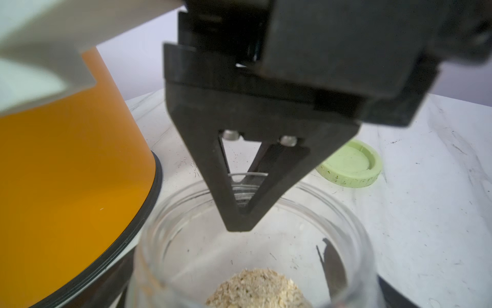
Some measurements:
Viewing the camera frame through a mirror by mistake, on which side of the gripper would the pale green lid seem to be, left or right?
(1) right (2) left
2
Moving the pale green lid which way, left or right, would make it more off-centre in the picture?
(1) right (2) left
1
